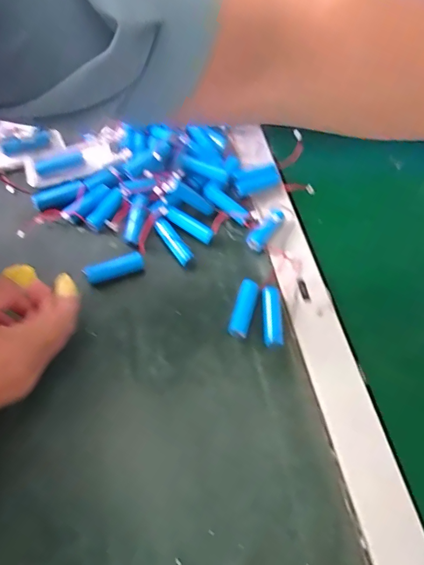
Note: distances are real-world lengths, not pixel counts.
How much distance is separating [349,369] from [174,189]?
0.224 meters

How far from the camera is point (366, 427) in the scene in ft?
1.031

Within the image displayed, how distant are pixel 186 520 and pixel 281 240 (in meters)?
0.255

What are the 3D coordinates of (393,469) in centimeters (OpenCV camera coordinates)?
(12.9, 13.3, 29.7)

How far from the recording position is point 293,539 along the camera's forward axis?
271mm

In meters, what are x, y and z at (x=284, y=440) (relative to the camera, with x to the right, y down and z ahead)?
(0.053, 0.116, 0.306)

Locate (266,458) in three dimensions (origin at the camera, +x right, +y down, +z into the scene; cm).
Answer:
(3.9, 12.6, 29.8)

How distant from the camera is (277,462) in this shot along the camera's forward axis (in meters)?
0.297

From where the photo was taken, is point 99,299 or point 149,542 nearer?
point 149,542

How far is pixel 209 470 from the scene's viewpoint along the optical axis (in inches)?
11.51

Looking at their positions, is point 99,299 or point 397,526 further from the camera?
point 99,299

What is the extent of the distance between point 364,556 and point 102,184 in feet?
1.220

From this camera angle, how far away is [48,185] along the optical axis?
1.374ft

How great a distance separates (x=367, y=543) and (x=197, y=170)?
0.342 meters

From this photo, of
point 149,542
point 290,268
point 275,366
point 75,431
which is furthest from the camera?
point 290,268

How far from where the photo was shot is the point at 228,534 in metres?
0.271

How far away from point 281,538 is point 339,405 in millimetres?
102

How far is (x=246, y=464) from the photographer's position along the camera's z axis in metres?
0.295

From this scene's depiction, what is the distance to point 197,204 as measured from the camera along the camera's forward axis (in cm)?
41.0

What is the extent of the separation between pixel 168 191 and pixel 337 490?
286 millimetres

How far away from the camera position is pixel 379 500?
11.30 inches

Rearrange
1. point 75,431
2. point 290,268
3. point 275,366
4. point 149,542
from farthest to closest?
1. point 290,268
2. point 275,366
3. point 75,431
4. point 149,542

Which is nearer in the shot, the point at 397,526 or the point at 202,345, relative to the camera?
the point at 397,526
